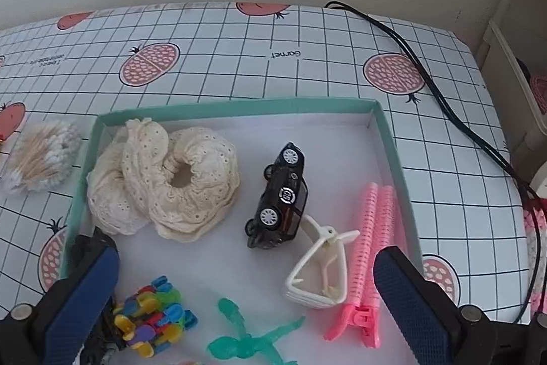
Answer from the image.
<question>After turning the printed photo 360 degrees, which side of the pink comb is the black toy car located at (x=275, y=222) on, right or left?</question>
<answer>left</answer>
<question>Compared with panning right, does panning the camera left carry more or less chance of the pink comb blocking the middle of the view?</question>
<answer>less</answer>
